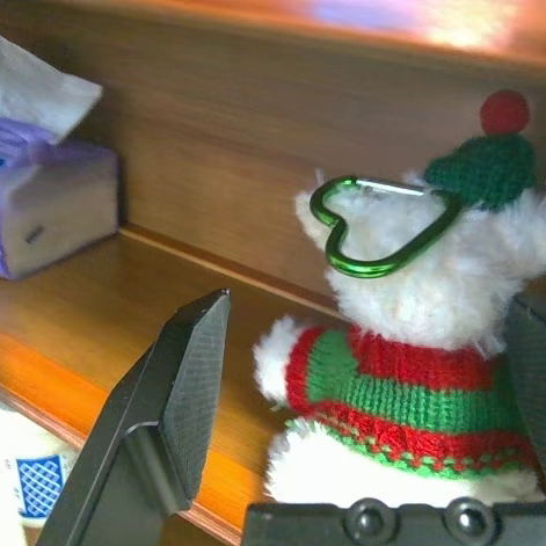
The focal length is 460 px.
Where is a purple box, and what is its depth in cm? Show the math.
Pixel: (37, 197)
Edge pixels: (39, 129), (39, 268)
Size in pixels = 268 - 129 = 139 px
Real size ~ 9.6 cm
Distance = focal length * real size / size in pixels = 460 * 9.6 / 139 = 31.8 cm
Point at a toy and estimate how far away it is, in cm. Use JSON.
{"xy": [400, 397], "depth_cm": 14.5}
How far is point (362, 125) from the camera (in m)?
0.27
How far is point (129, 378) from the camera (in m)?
0.08
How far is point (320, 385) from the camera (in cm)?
17.0
